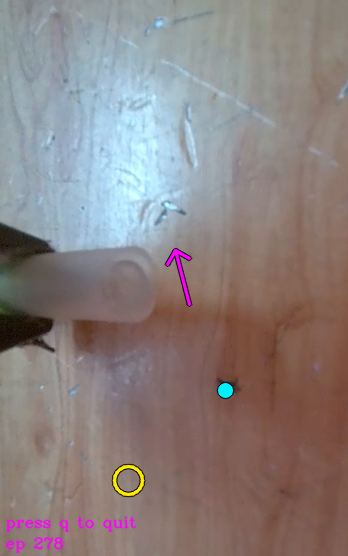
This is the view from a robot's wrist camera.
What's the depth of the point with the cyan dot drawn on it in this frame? 84 mm
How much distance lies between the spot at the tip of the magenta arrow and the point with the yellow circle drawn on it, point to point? 64 mm
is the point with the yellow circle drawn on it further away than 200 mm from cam no
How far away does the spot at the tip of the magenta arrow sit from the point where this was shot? 93 mm
